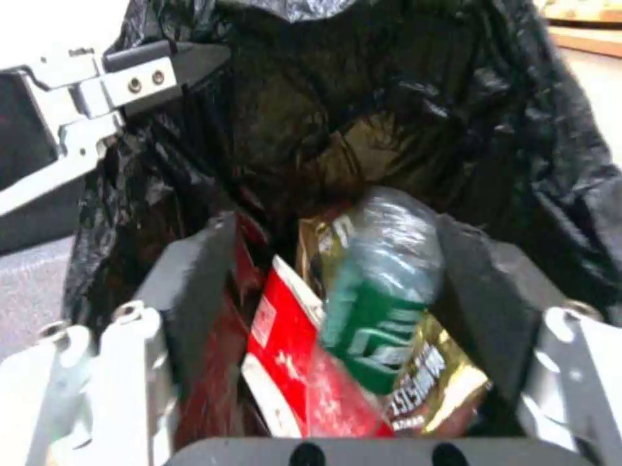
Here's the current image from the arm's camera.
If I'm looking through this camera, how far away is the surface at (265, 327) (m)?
0.279 m
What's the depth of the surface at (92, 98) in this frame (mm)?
138 mm
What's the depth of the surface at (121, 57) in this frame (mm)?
143 mm
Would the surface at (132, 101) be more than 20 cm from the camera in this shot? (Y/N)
N
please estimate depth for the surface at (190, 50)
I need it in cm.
16.0 cm
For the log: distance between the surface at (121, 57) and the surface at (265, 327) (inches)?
7.5 in
